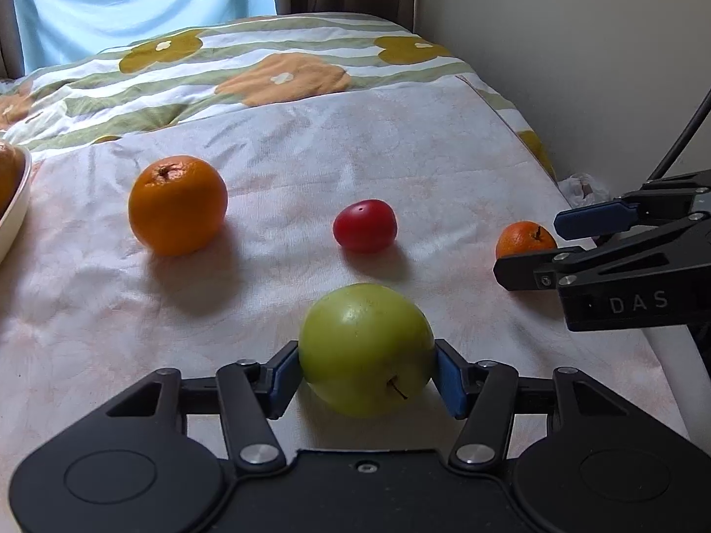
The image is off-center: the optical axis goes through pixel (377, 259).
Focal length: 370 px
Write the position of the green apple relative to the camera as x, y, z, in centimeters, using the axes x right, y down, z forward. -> [0.0, 2.7, 11.9]
